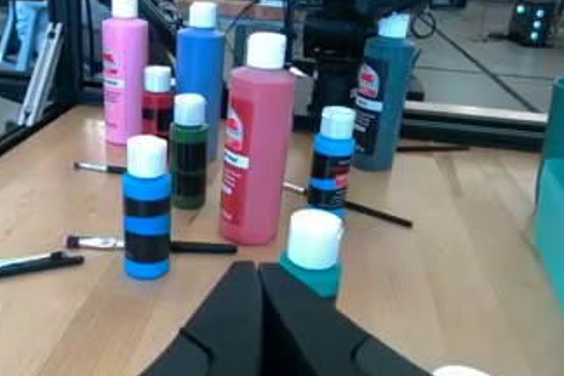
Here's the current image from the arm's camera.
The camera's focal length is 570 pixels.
To spot the blue bottle at (x=147, y=180) near the end of an edge-to-edge sweep of the photo, should the sweep begin at the right or left edge?
Answer:
right
Which way, left or right in the camera's view, would the pink-red bottle at (x=263, y=84) move if kicked on the side turned toward the blue bottle at (x=147, y=180)?
Answer:
right
